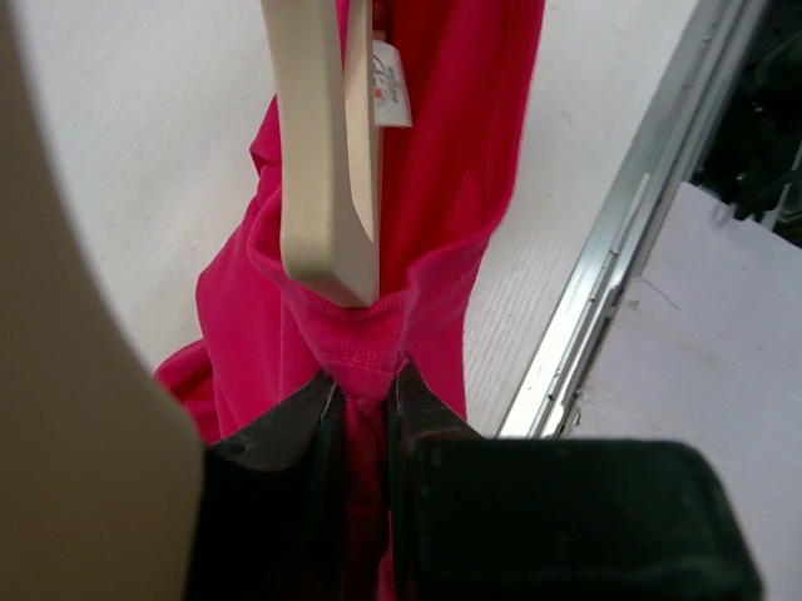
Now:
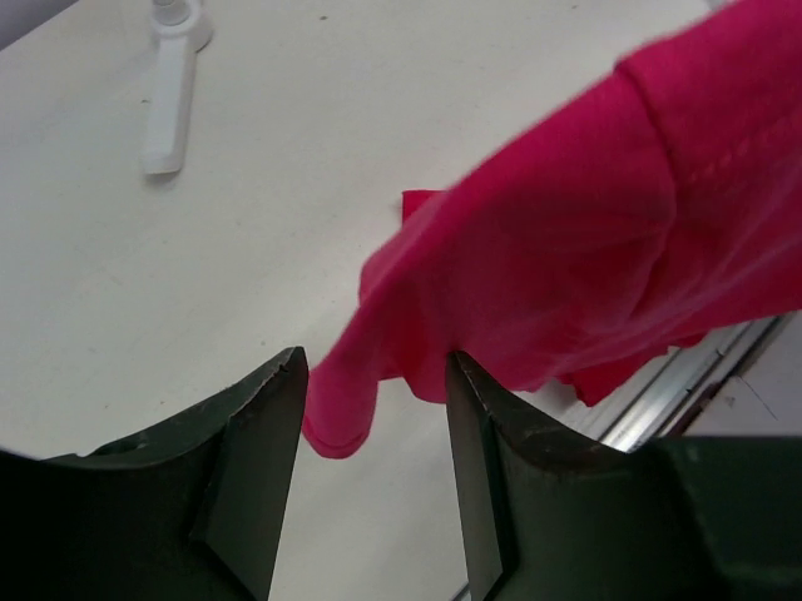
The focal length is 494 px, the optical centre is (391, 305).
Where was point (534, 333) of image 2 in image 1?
moved
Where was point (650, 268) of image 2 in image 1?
moved
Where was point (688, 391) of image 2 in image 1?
[592, 301]
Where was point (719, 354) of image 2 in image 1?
[615, 257]
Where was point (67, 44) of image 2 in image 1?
out of view
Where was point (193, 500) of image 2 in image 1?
on the gripper
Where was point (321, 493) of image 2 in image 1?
hidden
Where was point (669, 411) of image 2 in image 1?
[580, 332]
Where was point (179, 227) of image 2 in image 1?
out of view
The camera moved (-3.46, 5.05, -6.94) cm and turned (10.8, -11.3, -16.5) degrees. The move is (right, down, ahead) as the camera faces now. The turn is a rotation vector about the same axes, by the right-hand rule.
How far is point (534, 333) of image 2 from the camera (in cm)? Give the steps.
Same point in image 1: it moved, so can't triangulate
Estimated depth ≈ 15.7 cm
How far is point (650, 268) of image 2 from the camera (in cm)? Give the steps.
Same point in image 1: it moved, so can't triangulate
Estimated depth ≈ 11.9 cm
